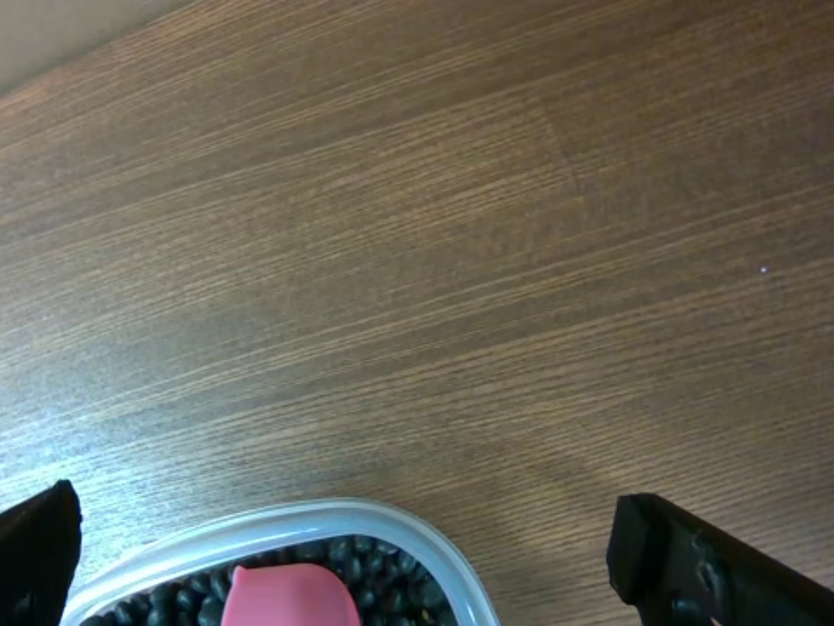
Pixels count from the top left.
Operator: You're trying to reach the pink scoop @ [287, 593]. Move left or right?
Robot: left
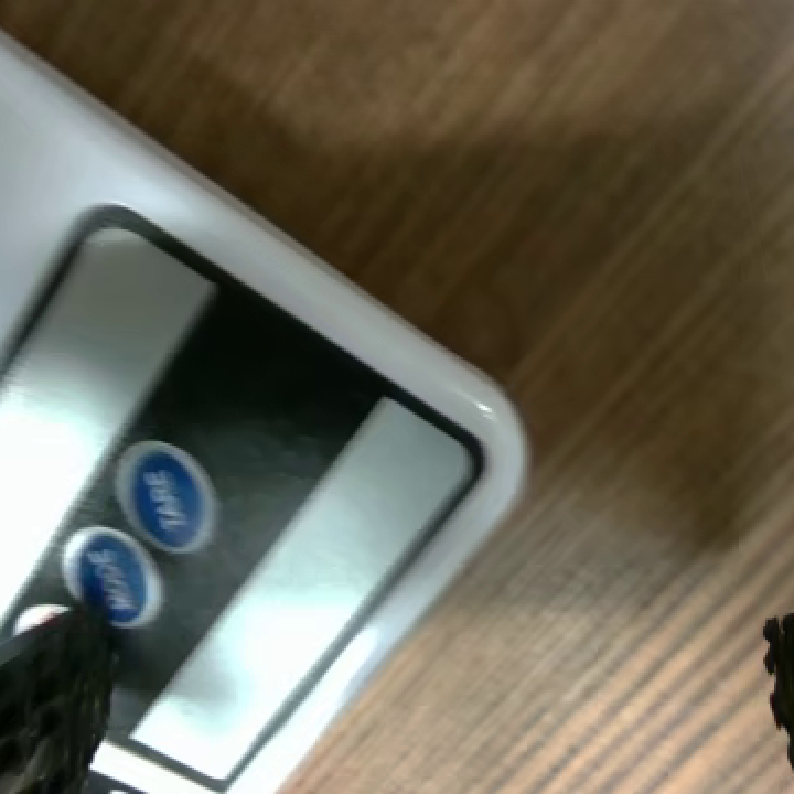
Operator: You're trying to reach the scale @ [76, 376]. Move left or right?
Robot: left
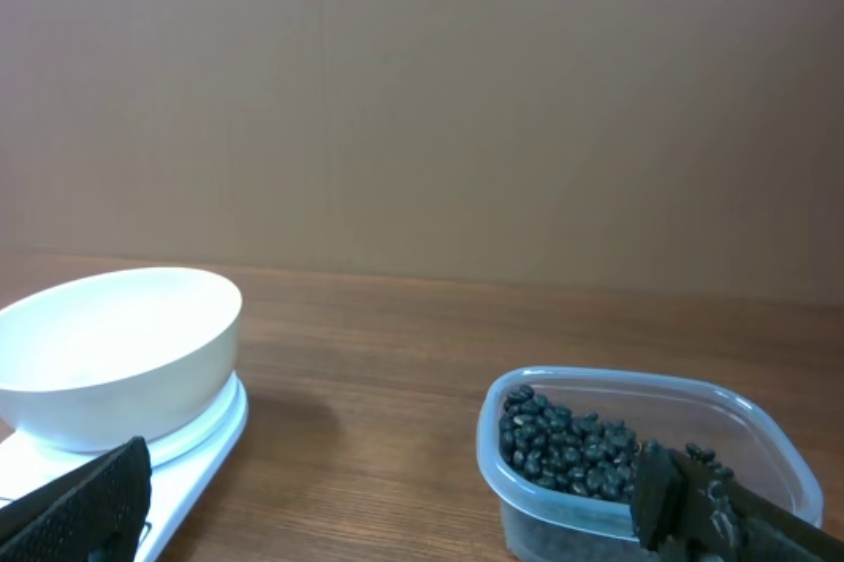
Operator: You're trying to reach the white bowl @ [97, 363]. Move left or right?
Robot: left
